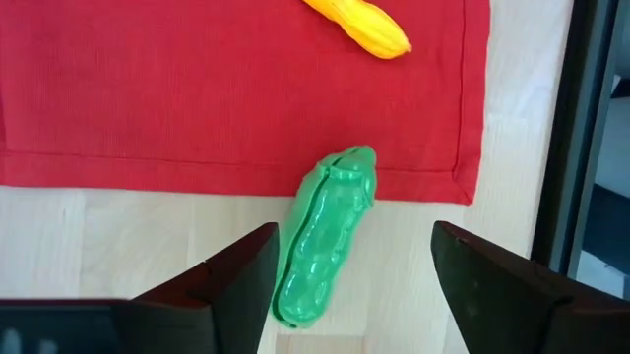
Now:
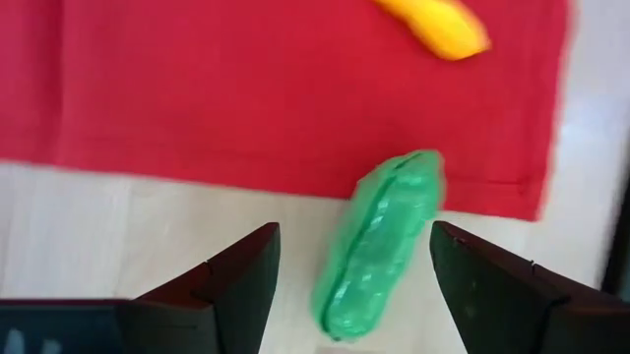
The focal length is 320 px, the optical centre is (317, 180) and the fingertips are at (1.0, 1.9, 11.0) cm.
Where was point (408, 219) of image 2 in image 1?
[346, 210]
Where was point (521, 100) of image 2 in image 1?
[451, 94]
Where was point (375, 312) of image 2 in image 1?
[323, 298]
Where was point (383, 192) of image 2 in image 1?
[319, 188]
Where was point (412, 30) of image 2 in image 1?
[345, 30]
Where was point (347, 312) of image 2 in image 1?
[298, 300]
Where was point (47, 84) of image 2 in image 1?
out of view
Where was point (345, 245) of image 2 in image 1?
[290, 239]
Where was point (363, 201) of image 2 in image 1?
[305, 197]
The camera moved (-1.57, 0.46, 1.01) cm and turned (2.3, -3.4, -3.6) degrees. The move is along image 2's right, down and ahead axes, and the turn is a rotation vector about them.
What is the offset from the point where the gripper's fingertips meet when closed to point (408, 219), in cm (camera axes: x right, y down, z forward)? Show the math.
In image 1: (346, 210)
Lens distortion: small
With the camera's turn undone = (346, 210) rotated by (-2.3, 3.4, 3.6) degrees = (363, 226)
Parallax in x = 363 - 408 = -45 px
Pixels from centre = 363 - 317 = 46 px
Depth = (focal length × move right - pixels from centre × move ahead) / parallax = (320 × (-1.57) - 46 × 1.01) / (-45) = (-502.4 - 46.46) / (-45) = -548.86 / (-45) = 12.2 cm
Right of the camera = (x - centre x) × depth / focal length = (408 - 317) × 12.2 / 320 = 3.5 cm
Down from the camera = (y - centre y) × depth / focal length = (219 - 180) × 12.2 / 320 = 1.5 cm
From the fingertips = (right, down, depth) - fingertips = (3.5, 1.5, 12.2) - (1.0, 1.9, 11.0) = (2.5, -0.4, 1.2) cm
Would closing now pinch that exact spot? maybe
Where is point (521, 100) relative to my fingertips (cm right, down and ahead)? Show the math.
In image 1: (451, 94)
Lens distortion: small
With the camera's turn undone = (451, 94) rotated by (-2.3, 3.4, 3.6) degrees = (477, 115)
Parallax in x = 477 - 521 = -44 px
Pixels from centre = 477 - 317 = 160 px
Depth = (focal length × move right - pixels from centre × move ahead) / parallax = (320 × (-1.57) - 160 × 1.01) / (-44) = (-502.4 - 161.6) / (-44) = -664 / (-44) = 15.1 cm
Right of the camera = (x - centre x) × depth / focal length = (521 - 317) × 15.1 / 320 = 9.6 cm
Down from the camera = (y - centre y) × depth / focal length = (100 - 180) × 15.1 / 320 = -3.8 cm
From the fingertips = (right, down, depth) - fingertips = (9.6, -3.8, 15.1) - (1.0, 1.9, 11.0) = (8.6, -5.7, 4.1) cm
Would closing now pinch that exact spot? no
